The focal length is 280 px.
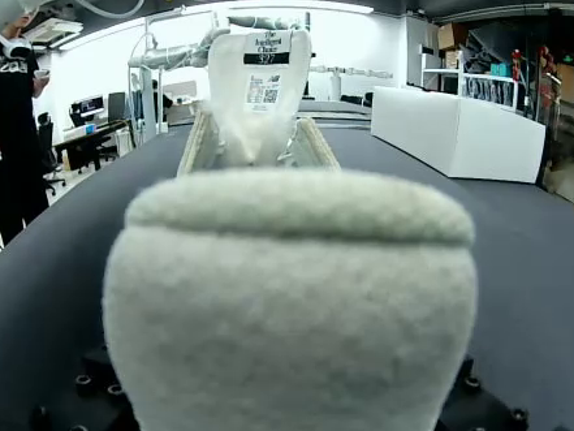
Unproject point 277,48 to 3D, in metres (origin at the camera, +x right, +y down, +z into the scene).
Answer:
(-0.004, -0.093, 0.133)

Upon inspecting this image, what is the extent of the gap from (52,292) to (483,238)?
0.420m

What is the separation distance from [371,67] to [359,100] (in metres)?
1.041

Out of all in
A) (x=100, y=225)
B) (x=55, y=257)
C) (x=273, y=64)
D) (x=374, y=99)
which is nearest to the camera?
(x=273, y=64)

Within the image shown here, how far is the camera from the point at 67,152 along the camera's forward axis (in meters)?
3.389

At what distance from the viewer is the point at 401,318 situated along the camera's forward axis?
3.9cm

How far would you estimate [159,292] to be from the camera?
0.132ft

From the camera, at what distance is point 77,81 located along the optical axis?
350.4 centimetres

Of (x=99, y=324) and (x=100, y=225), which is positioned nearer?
(x=99, y=324)

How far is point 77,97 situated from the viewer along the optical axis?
3610mm

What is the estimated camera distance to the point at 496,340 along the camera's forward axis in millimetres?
126

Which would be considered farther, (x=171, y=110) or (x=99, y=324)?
(x=171, y=110)

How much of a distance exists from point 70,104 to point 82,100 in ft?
2.925

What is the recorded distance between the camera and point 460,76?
299.6 cm

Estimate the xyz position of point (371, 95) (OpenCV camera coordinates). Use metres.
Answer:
(1.102, -1.570, 3.210)

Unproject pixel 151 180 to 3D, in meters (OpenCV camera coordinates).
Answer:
(-0.216, -0.059, 0.399)

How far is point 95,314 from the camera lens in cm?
14.9

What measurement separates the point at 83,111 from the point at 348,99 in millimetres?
4507

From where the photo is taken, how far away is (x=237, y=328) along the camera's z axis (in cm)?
3.9

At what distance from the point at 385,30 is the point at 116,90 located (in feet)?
15.530

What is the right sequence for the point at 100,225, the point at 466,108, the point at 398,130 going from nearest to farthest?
the point at 100,225
the point at 466,108
the point at 398,130

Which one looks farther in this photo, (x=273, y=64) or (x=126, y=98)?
(x=126, y=98)

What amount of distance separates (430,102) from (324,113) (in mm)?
908
